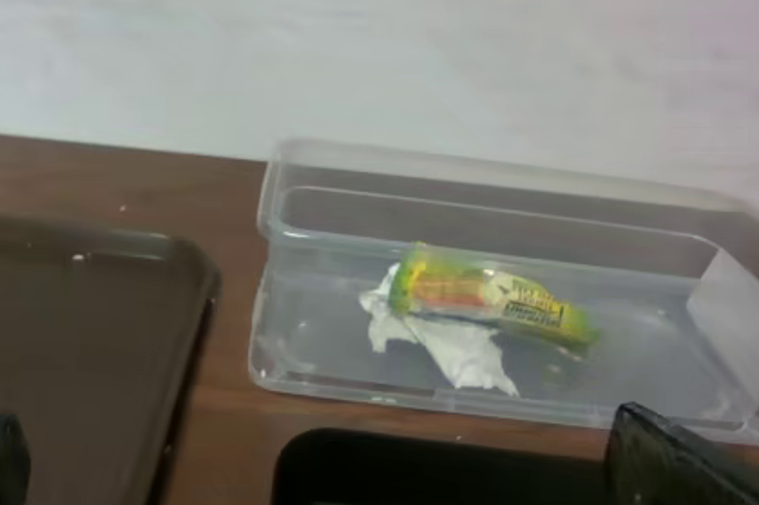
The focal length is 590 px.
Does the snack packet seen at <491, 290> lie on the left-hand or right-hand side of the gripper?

right

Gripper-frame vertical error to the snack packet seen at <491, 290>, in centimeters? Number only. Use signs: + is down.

10.0

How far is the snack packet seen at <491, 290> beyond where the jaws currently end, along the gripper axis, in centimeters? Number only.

23.9

